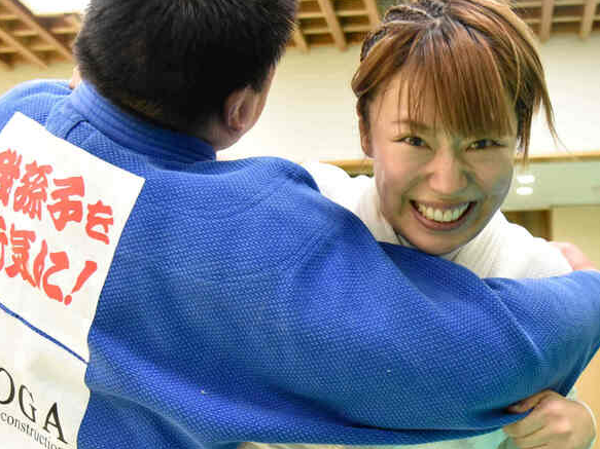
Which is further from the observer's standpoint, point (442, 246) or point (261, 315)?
point (442, 246)

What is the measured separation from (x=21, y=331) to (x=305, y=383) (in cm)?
29

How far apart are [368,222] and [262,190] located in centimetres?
24

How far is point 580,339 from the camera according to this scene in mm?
813

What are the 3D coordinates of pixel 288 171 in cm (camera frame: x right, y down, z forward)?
(-1, -5, 82)

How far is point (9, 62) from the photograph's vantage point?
4187mm

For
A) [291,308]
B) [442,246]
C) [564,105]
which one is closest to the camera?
[291,308]

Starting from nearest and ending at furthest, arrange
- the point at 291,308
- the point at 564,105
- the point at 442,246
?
1. the point at 291,308
2. the point at 442,246
3. the point at 564,105

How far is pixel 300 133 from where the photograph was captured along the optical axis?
3965 mm

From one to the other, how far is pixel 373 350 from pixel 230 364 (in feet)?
0.43

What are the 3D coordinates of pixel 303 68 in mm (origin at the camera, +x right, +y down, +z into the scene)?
(16, -726, 3967)

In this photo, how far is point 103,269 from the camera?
0.78 metres

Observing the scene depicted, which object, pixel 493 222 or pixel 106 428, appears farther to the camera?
pixel 493 222

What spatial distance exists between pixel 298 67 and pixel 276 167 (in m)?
3.23

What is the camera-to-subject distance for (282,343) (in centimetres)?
73

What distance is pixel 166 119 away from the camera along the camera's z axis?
84cm

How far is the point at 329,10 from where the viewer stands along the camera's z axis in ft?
11.3

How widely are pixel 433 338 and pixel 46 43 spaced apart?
11.4 feet

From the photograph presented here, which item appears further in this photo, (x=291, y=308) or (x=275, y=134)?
(x=275, y=134)

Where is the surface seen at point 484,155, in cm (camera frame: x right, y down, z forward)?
(20, -7, 90)

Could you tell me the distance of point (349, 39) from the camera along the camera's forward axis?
3.88 metres

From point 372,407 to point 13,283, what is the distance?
368mm

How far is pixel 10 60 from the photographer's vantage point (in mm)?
4175
